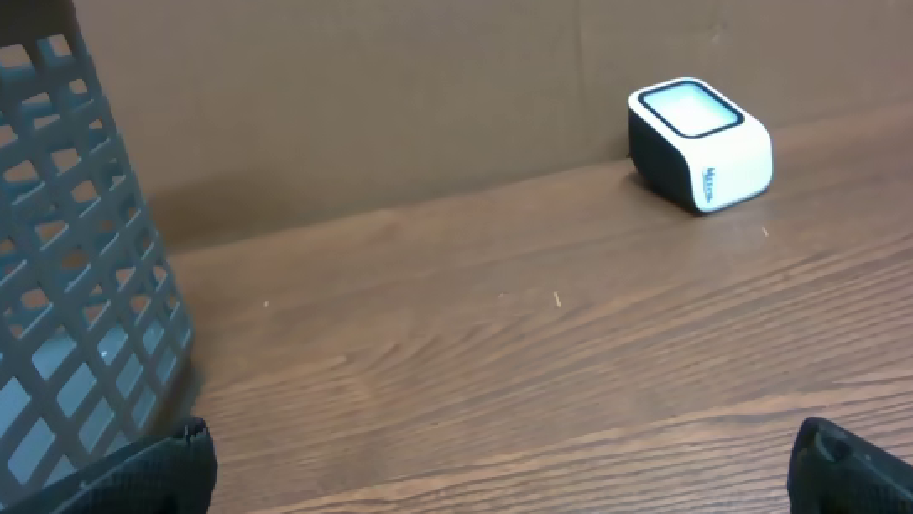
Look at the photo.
Question: Edge to edge, how wide is the white barcode scanner at (699, 141) in centimetres?
Answer: 11.8

